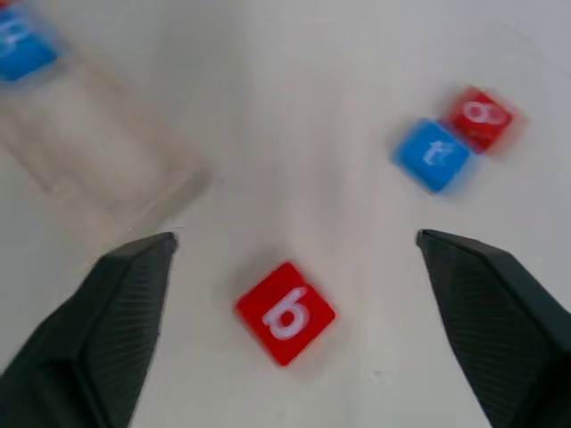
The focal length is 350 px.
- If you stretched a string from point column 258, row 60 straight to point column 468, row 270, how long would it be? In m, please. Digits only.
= 0.189
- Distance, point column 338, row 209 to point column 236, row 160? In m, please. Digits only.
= 0.062
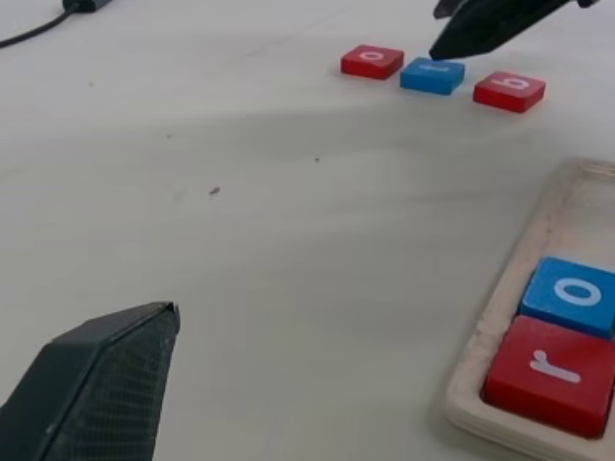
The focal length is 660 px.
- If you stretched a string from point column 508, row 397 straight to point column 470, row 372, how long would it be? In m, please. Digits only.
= 0.013
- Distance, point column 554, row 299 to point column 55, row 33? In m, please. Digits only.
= 0.418
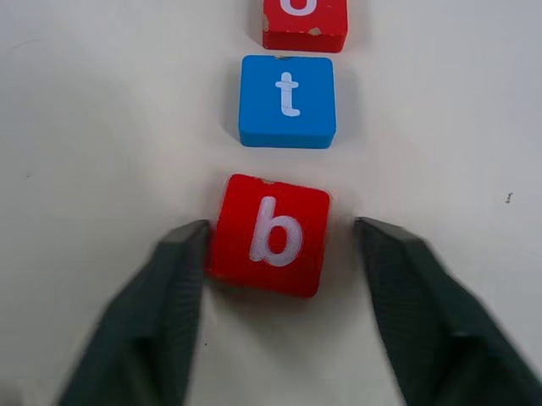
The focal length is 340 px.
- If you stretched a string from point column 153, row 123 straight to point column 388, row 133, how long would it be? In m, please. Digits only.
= 0.082
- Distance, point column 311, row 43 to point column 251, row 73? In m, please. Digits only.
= 0.027
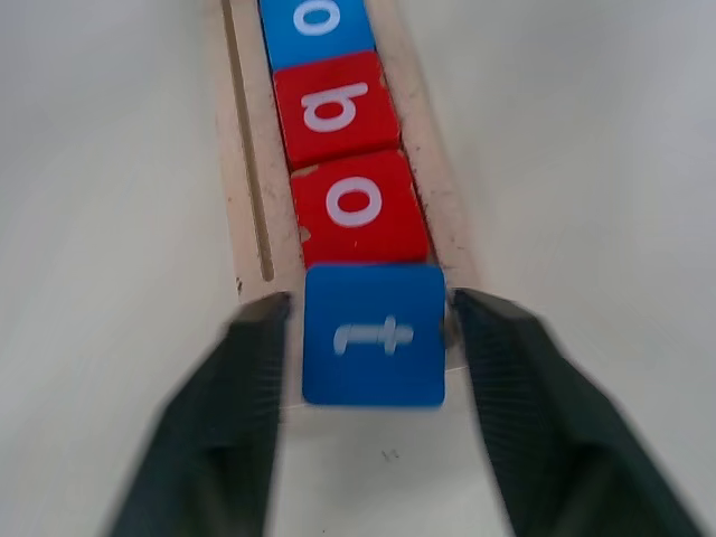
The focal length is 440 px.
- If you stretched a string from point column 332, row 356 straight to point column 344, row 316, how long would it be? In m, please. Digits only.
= 0.009
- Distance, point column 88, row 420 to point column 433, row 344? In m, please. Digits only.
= 0.098
